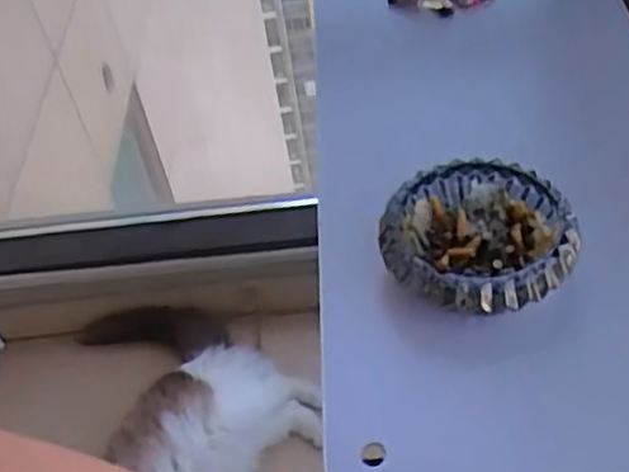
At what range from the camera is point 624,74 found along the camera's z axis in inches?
44.09

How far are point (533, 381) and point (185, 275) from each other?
28.94 inches

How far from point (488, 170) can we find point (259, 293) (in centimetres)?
96.8

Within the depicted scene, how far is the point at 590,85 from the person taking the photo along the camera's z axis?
114.5 cm

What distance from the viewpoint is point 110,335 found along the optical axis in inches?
66.93

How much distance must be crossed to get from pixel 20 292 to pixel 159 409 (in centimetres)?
42.8

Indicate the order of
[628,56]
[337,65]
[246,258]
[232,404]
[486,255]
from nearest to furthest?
[486,255], [628,56], [337,65], [232,404], [246,258]

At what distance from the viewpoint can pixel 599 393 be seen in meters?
1.323

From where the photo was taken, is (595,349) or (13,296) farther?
(13,296)

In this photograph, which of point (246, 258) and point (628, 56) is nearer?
point (628, 56)

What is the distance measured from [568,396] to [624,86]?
55.4 centimetres

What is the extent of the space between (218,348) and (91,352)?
1.014 ft

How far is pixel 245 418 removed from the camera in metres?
1.436

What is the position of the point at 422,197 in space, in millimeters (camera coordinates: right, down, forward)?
(103, -37, 725)

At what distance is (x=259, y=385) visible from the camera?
146.6 cm

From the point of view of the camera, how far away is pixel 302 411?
4.817 ft

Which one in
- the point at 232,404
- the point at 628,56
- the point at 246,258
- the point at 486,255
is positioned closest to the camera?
the point at 486,255

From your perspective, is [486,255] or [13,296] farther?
[13,296]

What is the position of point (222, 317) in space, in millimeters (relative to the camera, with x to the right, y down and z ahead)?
(-200, 178, 1679)

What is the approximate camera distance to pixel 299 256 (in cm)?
159.5

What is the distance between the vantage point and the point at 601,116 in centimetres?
117.8

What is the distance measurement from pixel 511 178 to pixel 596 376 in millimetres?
736

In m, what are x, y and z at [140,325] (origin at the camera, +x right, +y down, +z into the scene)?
(-0.379, 0.195, 1.683)
